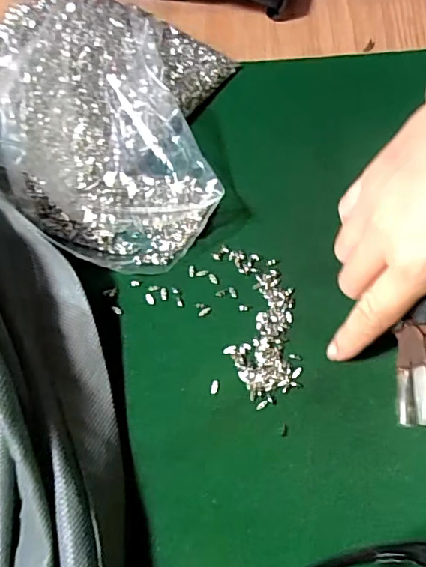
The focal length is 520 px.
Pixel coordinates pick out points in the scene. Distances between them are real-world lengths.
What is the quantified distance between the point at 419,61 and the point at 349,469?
0.251m

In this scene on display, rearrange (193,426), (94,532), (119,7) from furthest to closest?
(119,7), (193,426), (94,532)

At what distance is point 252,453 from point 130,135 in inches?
7.59

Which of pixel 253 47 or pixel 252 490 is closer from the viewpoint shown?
pixel 252 490

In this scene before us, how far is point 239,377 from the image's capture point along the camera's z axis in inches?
10.78

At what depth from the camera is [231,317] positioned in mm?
287

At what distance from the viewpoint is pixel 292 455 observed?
255 millimetres

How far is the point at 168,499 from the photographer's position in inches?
10.24

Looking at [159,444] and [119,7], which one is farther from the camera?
[119,7]

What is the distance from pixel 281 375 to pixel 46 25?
0.243 m

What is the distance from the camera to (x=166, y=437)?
0.272 m

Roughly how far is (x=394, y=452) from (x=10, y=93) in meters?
0.289

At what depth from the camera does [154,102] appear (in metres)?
0.319

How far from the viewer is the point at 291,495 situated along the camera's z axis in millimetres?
249

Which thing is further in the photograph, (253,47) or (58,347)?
(253,47)

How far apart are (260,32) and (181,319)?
0.652 feet

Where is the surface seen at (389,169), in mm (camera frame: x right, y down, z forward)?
(76, -48, 216)

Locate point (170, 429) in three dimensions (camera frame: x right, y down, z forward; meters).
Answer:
(-0.021, 0.077, 0.273)

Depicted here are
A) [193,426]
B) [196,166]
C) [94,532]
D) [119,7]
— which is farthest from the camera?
[119,7]

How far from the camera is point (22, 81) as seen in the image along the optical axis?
32.9cm

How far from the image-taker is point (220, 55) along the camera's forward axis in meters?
0.341

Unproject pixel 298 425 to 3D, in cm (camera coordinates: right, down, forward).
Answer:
(4.5, 7.4, 25.9)

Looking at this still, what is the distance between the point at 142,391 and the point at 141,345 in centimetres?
2.5
